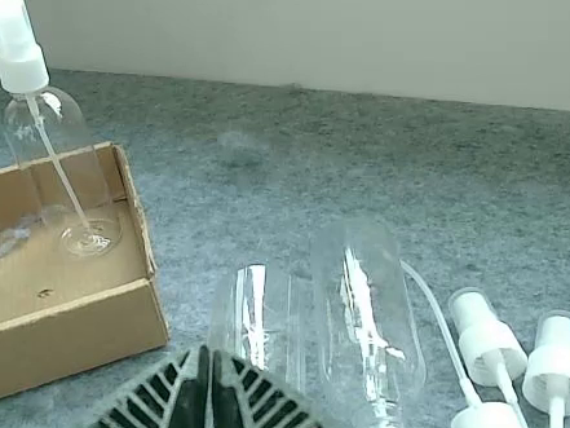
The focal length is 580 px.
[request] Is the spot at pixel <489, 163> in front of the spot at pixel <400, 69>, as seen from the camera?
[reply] Yep.
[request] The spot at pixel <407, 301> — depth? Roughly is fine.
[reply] Looks like 25 centimeters.
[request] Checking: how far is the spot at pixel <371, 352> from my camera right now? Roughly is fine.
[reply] That's 22 centimeters.
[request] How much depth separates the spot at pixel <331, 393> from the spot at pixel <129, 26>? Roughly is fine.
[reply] By about 31 centimeters.
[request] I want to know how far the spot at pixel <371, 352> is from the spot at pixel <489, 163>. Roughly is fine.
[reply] The distance is about 20 centimeters.
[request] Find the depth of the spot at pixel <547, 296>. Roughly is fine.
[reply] 28 centimeters or so.
